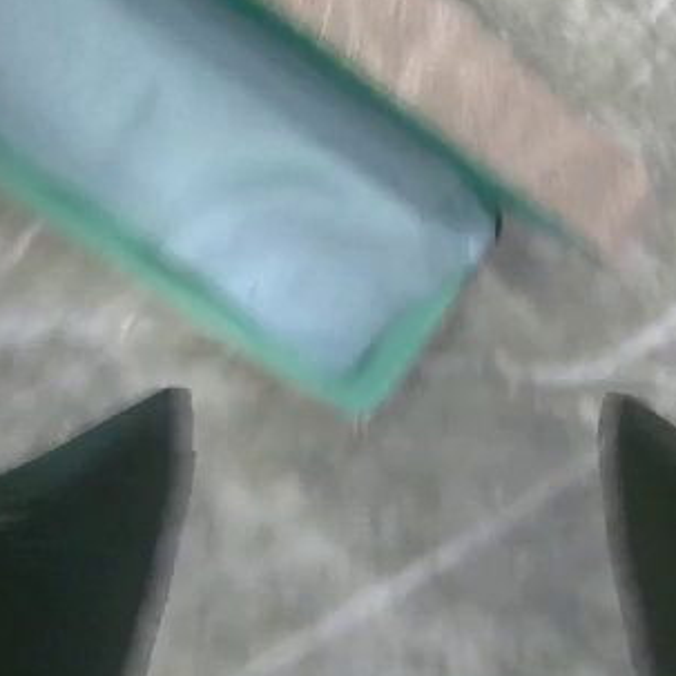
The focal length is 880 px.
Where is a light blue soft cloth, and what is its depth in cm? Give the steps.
Location: (36, 18)
Endpoints: (102, 204), (240, 18)
Size in the image = √((240 - 102)² + (204 - 18)²) = 232 px
Actual size ≈ 5.4 cm
Distance from the camera = focal length · actual size / size in the image = 880 · 5.4 / 232 = 20.5 cm
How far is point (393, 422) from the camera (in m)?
0.237
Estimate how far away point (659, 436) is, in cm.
11.9
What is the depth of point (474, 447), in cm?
24.3
